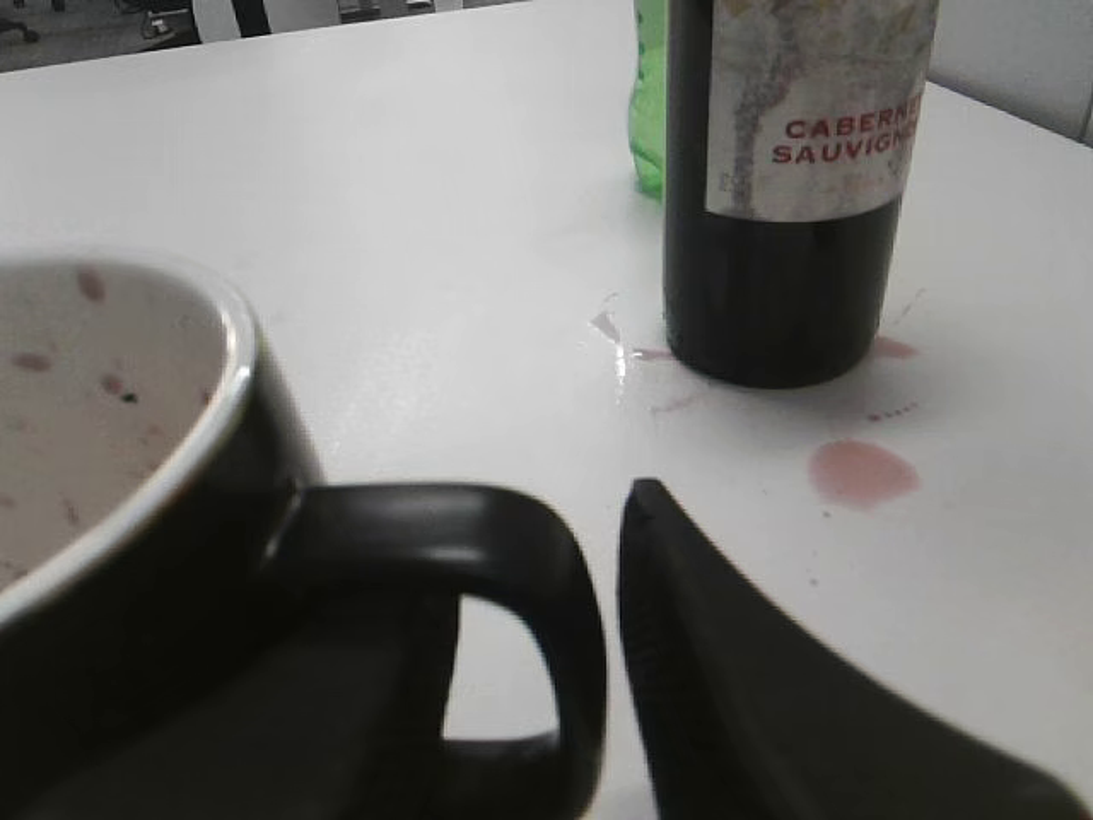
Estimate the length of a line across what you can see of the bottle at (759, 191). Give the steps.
Actual span ~ 5.4 cm
Opposite edges: (666, 190), (900, 194)
Span in the image = sqrt((900 - 666)**2 + (194 - 190)**2) = 234 px
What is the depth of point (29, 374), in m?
0.117
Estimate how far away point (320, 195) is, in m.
0.354
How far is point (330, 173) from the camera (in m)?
0.374
